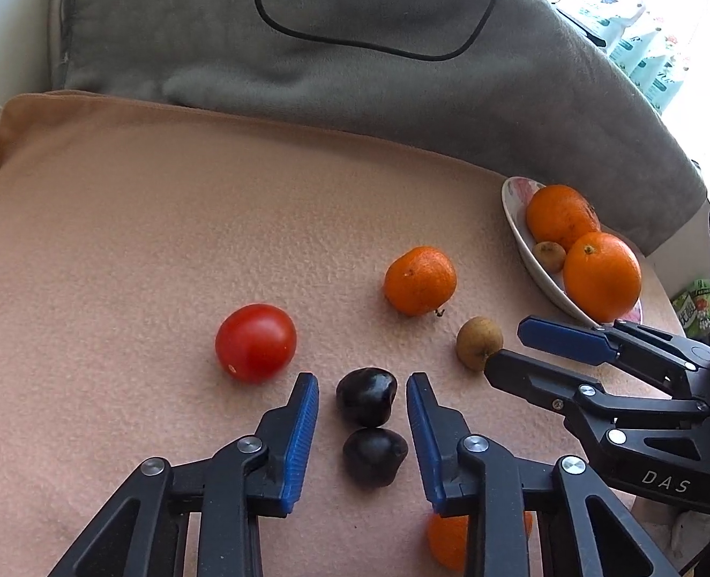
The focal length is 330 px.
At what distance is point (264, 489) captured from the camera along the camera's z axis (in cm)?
6.5

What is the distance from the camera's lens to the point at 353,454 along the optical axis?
4.38 inches

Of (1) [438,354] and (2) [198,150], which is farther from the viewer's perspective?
(2) [198,150]

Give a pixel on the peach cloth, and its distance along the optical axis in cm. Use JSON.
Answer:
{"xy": [128, 220], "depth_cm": 14.8}

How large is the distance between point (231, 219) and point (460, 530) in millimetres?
181

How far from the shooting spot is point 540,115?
0.223 meters

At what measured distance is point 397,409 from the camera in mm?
139

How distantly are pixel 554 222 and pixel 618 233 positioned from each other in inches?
10.59

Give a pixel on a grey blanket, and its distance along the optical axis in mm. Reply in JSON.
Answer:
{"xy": [370, 86], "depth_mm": 206}

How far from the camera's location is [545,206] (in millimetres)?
235

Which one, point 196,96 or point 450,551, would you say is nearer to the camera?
point 450,551

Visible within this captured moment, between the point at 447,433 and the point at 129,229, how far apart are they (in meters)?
0.176

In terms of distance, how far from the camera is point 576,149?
25.6 centimetres

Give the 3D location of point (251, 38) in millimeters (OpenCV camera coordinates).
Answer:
(-74, -178, 176)

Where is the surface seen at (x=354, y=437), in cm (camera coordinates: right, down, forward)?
(0.0, 5.7, 11.6)

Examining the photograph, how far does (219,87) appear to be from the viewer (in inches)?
7.94

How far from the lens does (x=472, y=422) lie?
145mm

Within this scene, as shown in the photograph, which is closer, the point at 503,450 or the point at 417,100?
the point at 503,450

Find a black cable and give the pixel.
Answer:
[370, 46]

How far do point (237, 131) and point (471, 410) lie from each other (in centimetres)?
24.4
